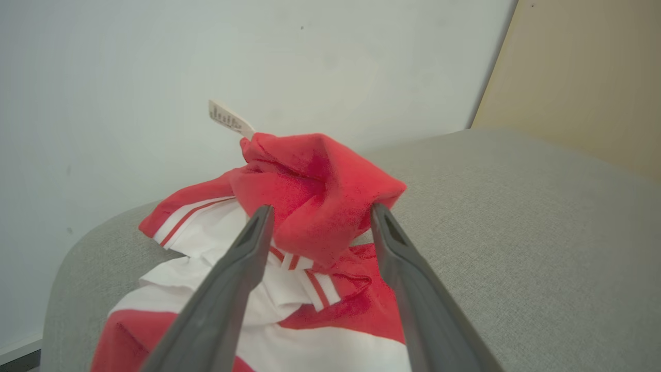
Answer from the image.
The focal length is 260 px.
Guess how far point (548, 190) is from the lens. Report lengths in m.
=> Looks like 0.370 m.
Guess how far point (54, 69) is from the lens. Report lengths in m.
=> Looks like 0.264 m.
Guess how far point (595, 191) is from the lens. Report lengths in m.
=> Looks like 0.374 m.
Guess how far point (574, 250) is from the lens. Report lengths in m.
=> Looks like 0.263 m.
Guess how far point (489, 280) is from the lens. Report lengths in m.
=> Looks like 0.219 m.
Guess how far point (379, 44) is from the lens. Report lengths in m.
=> Looks like 0.496 m.
